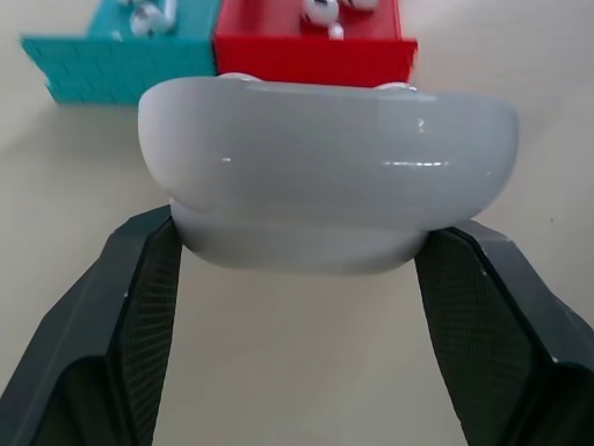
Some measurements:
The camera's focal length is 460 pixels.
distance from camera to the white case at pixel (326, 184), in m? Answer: 0.072 m
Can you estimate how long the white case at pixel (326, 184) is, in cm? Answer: 5.8 cm
